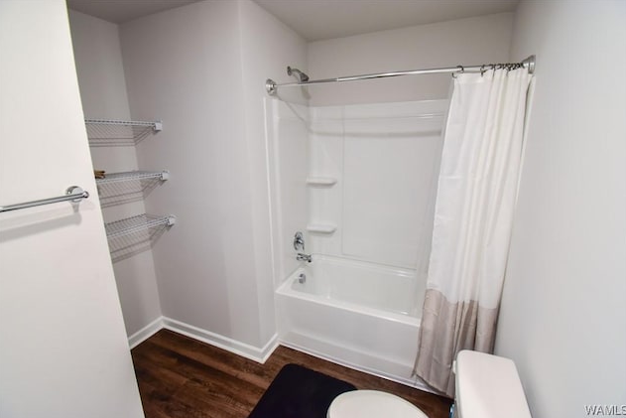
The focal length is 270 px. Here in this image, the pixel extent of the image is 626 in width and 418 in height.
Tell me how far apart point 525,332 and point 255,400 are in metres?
1.52

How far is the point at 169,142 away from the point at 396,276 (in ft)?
6.76

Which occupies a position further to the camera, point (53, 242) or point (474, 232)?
point (474, 232)

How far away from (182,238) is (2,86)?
139cm

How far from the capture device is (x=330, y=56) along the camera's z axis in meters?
2.24

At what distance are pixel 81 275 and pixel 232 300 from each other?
42.5 inches

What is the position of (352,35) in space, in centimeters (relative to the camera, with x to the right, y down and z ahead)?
(31, -135, 213)

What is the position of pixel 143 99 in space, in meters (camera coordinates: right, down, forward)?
(-1.19, -0.76, 1.92)

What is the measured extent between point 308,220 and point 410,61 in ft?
5.02

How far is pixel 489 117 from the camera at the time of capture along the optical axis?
1324 mm

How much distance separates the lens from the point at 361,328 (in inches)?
72.6

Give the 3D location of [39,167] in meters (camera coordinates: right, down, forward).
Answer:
(-0.93, -0.14, 0.94)

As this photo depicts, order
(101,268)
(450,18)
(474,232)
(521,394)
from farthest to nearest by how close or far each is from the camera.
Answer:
(450,18)
(474,232)
(101,268)
(521,394)

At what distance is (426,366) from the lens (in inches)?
65.9

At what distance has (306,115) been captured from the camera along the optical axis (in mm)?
2329

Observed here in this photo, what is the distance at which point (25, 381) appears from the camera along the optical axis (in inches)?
37.5

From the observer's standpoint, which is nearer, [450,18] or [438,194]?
[438,194]

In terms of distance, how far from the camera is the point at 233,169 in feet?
5.75

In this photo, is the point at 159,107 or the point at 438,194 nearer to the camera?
the point at 438,194

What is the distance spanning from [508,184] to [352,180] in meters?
1.22

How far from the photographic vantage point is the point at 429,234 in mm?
1738

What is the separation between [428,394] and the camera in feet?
5.70

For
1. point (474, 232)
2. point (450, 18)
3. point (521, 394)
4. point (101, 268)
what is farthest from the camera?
point (450, 18)
